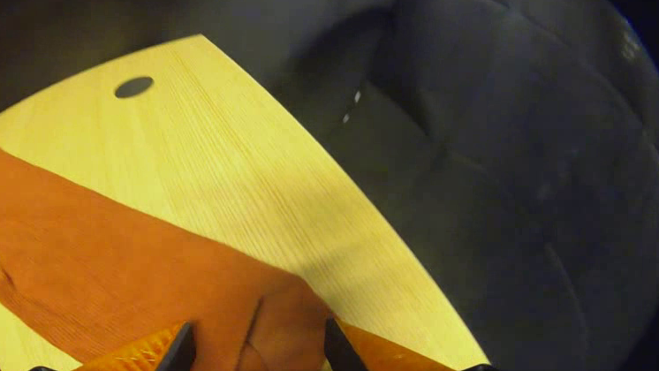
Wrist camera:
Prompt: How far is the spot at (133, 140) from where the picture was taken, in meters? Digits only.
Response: 0.192

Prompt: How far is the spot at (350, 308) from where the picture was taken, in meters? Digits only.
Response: 0.145

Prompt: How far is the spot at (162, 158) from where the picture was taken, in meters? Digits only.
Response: 0.186

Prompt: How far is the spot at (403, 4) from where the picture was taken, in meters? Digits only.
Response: 0.416

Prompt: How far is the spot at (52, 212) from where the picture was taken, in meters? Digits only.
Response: 0.139

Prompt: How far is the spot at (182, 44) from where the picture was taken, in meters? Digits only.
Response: 0.317

